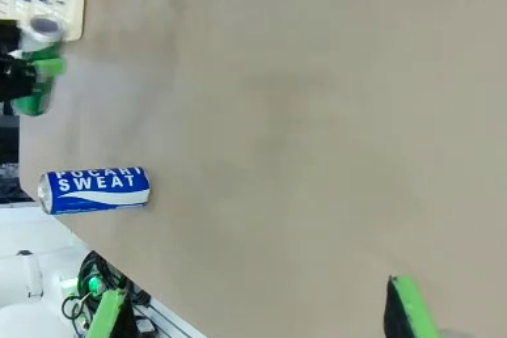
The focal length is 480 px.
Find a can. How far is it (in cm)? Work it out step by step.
Location: (112, 187)
Endpoints: (38, 194), (148, 184)
Size in the image = sqrt((148 - 38)**2 + (194 - 184)**2) = 110 px
Physical size ~ 12.6 cm
Distance from the camera = focal length * physical size / size in the image = 480 * 12.6 / 110 = 55.0 cm
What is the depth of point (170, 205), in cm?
52.5
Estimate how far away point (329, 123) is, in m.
0.345
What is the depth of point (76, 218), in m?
0.768
